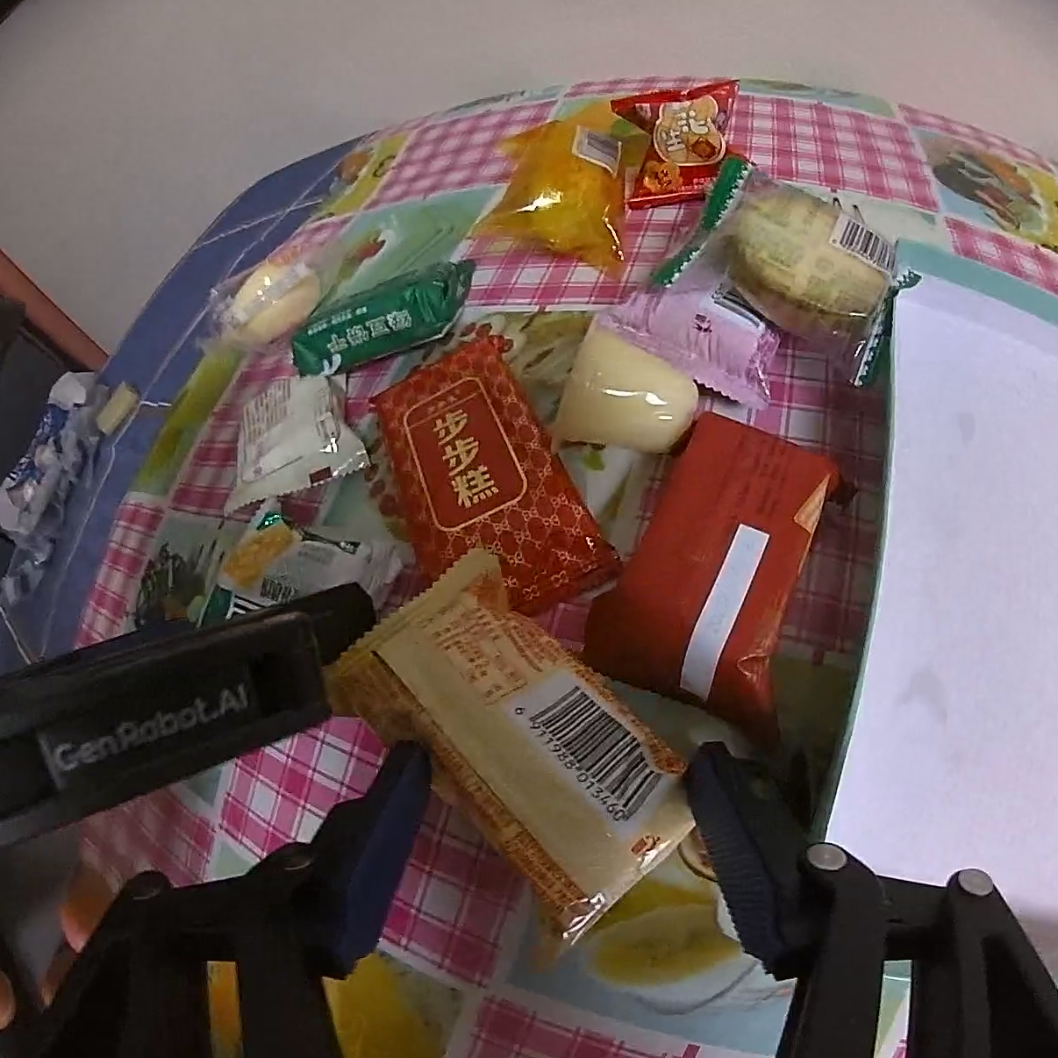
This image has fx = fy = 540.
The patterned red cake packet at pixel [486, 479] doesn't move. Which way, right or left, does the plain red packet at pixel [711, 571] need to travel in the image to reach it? Left
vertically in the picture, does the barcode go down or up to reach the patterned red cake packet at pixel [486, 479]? Up
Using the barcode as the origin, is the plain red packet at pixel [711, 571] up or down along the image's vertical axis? Up
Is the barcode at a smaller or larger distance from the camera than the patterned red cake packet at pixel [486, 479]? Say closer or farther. Closer
